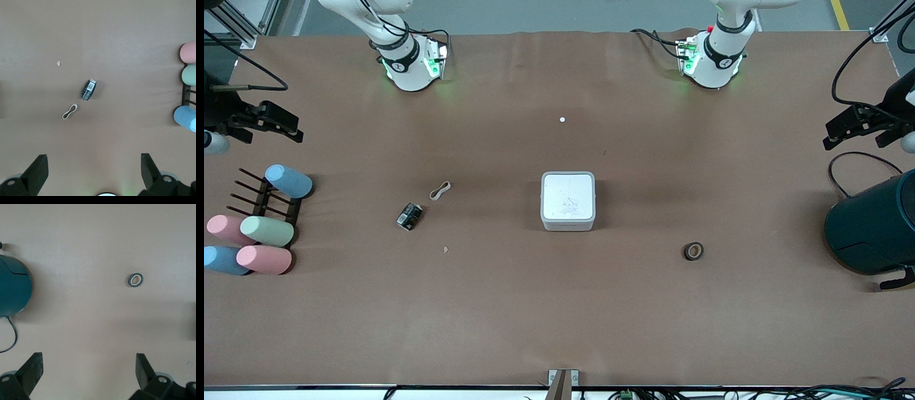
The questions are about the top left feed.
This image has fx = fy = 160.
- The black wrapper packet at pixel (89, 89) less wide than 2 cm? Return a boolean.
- false
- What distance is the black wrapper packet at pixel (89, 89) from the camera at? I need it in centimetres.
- around 55.6 cm
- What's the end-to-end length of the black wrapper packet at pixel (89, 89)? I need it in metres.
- around 0.080 m
